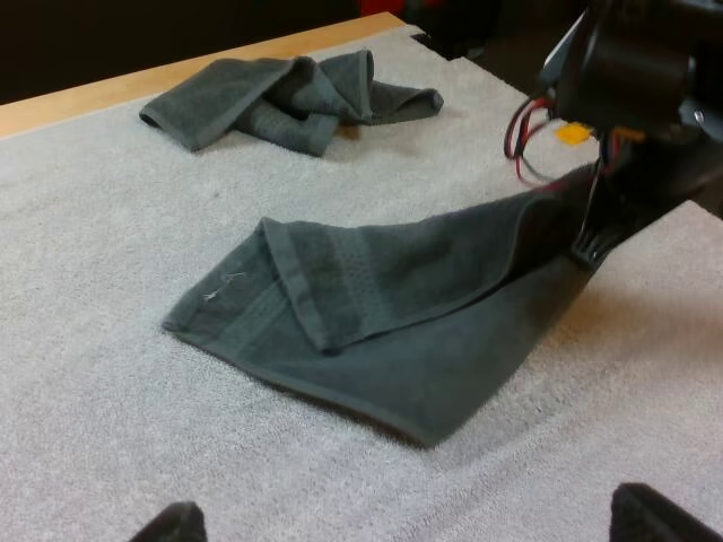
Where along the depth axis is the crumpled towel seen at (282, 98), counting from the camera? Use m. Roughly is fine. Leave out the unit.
0.65

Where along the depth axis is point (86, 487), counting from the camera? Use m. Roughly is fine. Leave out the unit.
0.39

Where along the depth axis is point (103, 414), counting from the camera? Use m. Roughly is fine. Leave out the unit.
0.42

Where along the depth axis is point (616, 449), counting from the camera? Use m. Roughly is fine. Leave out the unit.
0.46

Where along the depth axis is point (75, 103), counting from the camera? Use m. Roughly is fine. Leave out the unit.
0.63

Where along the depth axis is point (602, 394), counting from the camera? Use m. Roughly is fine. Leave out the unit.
0.49

